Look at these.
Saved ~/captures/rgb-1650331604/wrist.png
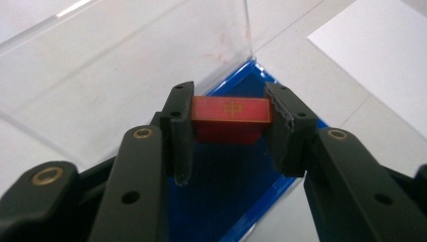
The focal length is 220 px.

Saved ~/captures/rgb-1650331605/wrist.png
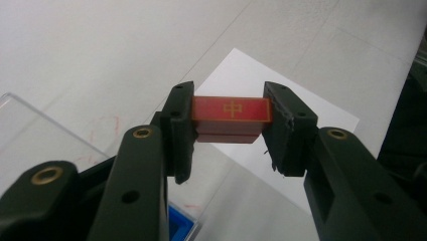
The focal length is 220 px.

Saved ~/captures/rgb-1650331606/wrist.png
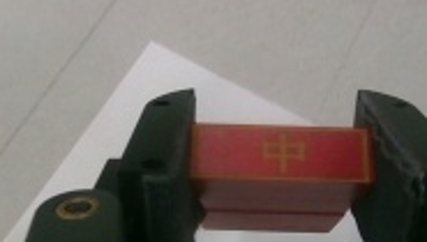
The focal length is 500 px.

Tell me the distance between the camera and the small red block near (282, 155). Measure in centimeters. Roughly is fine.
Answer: 10
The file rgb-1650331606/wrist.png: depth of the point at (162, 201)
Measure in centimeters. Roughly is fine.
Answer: 8
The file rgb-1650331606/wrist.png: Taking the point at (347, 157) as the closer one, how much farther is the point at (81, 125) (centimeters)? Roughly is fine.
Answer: 8
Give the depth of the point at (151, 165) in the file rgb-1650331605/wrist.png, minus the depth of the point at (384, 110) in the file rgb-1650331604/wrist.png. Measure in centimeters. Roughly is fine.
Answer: -11
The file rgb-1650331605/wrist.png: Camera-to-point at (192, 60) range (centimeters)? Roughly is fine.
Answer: 24
